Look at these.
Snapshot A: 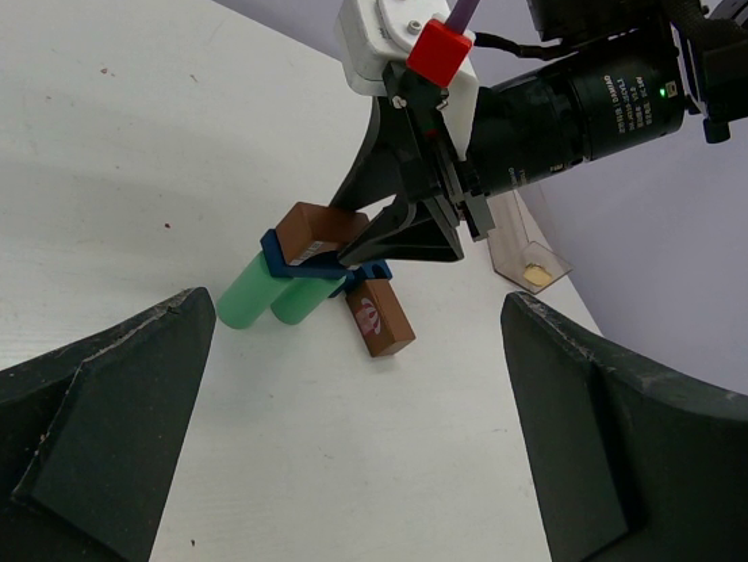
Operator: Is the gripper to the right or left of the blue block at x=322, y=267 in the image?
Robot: right
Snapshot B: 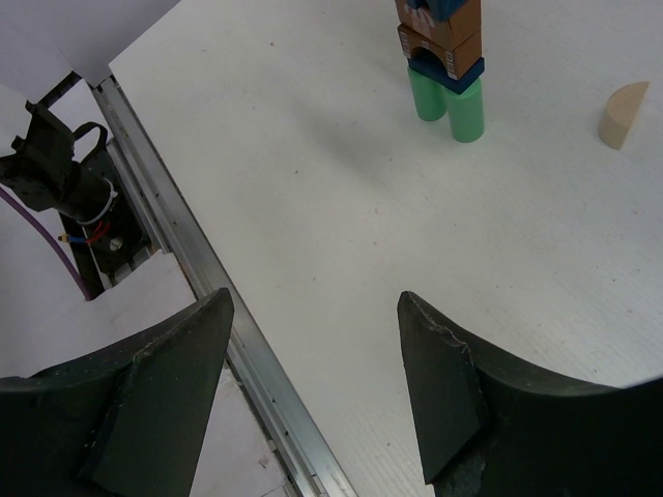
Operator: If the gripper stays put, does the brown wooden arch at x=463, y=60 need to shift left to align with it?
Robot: yes
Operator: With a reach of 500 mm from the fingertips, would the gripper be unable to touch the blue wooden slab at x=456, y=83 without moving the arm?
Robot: no
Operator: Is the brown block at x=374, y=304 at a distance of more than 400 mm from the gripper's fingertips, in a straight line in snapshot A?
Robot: no
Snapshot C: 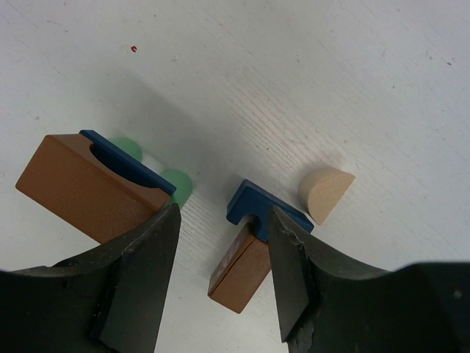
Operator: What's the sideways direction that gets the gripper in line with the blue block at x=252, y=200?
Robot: right
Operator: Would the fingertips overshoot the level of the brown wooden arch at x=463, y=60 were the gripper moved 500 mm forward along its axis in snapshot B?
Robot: yes
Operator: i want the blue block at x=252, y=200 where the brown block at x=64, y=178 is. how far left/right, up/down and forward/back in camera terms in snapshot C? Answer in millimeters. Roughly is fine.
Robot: 88 mm to the left; 15 mm up; 80 mm back
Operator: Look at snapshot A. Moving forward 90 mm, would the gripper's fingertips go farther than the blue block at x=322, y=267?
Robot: no
